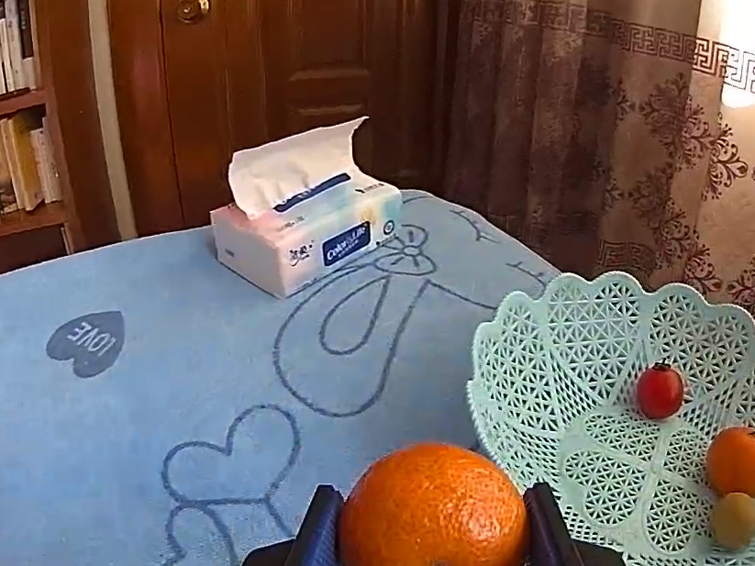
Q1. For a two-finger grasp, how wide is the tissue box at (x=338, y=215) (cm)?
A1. Close to 13.1 cm.

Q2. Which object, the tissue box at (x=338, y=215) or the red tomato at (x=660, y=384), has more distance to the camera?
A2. The tissue box, it's more distant.

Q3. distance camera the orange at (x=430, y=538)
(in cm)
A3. I'd say 10.0 cm.

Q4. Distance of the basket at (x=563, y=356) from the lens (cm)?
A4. 31.8 cm from the camera.

